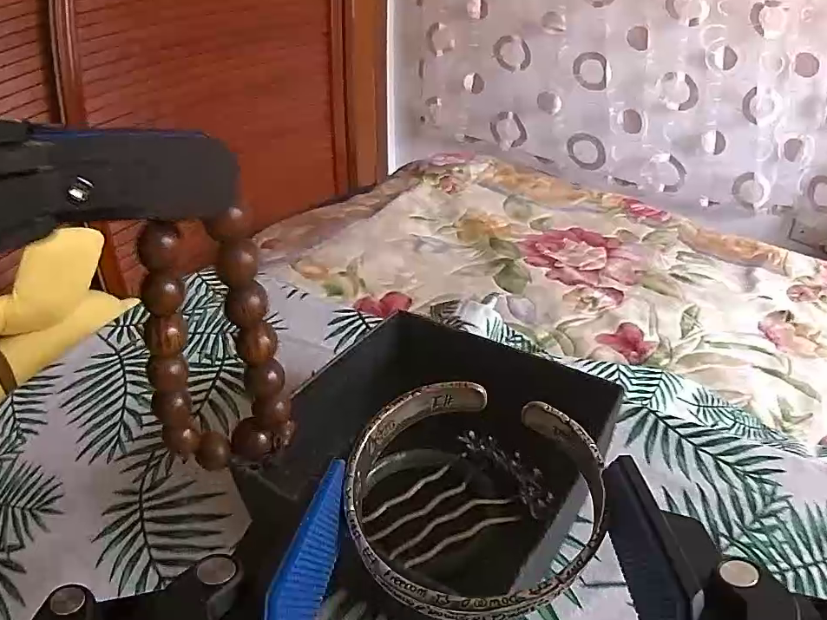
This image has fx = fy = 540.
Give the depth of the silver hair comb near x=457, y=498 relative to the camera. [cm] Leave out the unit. 23.6
